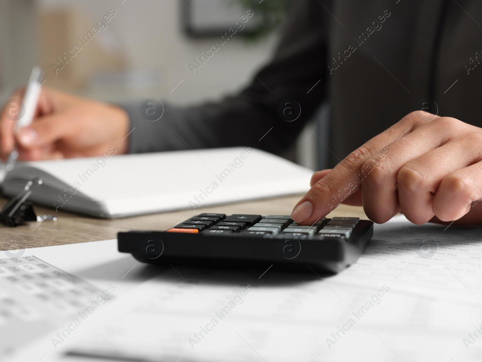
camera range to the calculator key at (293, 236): 37.8 centimetres
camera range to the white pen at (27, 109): 74.3 centimetres
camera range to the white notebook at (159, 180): 58.0 centimetres
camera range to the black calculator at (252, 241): 37.2 centimetres
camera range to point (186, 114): 91.0 centimetres
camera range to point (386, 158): 42.2 centimetres
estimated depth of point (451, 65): 69.0 centimetres
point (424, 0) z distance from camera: 71.3 centimetres
